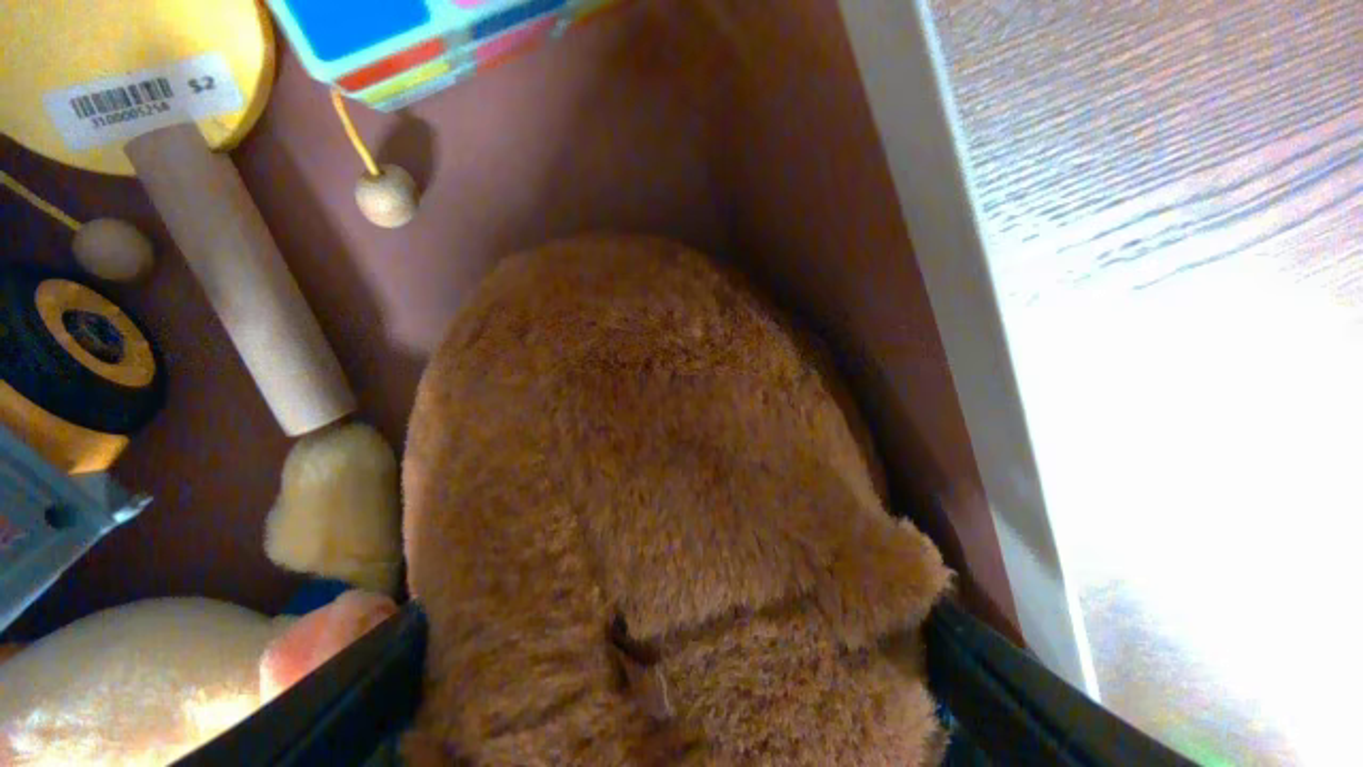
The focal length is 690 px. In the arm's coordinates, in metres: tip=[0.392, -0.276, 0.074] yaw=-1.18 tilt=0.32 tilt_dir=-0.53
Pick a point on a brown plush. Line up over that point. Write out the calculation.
Brown plush: at (674, 582)
Spot straight below the gripper: (676, 630)
Gap right in the picture ≈ -0.004 m
Gap up in the picture ≈ 0.016 m
Picture right, in the arm's axes = (cos(yaw), sin(yaw)) = (cos(-1.18), sin(-1.18)) = (0.381, -0.925)
Picture up, in the arm's axes = (-sin(yaw), cos(yaw)) = (0.925, 0.381)
Move = gap right × picture right + gap up × picture up = -0.004 × (0.381, -0.925) + 0.016 × (0.925, 0.381) = (0.013, 0.010) m
New position = tip + move = (0.392, -0.276) + (0.013, 0.010) = (0.405, -0.266) m
Length of the move = √(0.013² + 0.010²) = 0.016 m
Lined up before moving (within 0.02 m)? 0.016 < 0.02, so yes
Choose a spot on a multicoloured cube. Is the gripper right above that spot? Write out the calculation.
Multicoloured cube: at (390, 50)
Spot straight below the gripper: (676, 630)
Gap right in the picture ≈ -0.032 m
Gap up in the picture ≈ 0.076 m
Picture right, in the arm's axes = (cos(yaw), sin(yaw)) = (cos(-1.18), sin(-1.18)) = (0.381, -0.925)
Picture up, in the arm's axes = (-sin(yaw), cos(yaw)) = (0.925, 0.381)
Move = gap right × picture right + gap up × picture up = -0.032 × (0.381, -0.925) + 0.076 × (0.925, 0.381) = (0.058, 0.059) m
New position = tip + move = (0.392, -0.276) + (0.058, 0.059) = (0.450, -0.217) m
Length of the move = √(0.058² + 0.059²) = 0.083 m
Lined up (within 0.02 m)? 0.083 ≥ 0.02, so no
